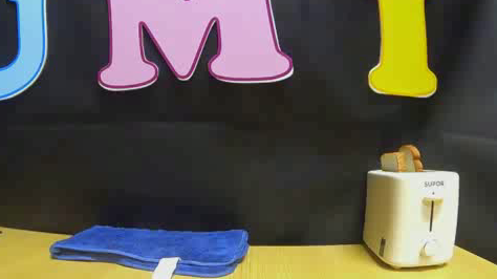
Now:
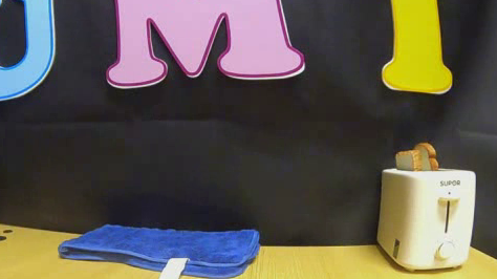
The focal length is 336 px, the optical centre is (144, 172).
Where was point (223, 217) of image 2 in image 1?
[212, 218]
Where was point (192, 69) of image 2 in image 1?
[183, 72]
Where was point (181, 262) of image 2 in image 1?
[173, 262]
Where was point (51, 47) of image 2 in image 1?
[43, 49]
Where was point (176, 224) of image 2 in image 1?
[166, 225]
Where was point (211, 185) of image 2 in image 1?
[200, 186]
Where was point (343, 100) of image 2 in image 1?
[330, 103]
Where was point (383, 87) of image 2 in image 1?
[369, 91]
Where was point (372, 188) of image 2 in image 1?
[358, 188]
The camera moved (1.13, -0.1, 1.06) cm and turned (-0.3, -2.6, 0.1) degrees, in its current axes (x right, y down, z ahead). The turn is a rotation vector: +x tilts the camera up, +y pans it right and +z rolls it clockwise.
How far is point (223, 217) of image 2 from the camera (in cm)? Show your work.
Match in image 1: (212, 218)
Lens distortion: too large to triangulate
Estimated depth ≈ 64.4 cm
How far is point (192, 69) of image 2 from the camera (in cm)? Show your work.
Match in image 1: (183, 72)
Lens distortion: too large to triangulate
Estimated depth ≈ 59.8 cm
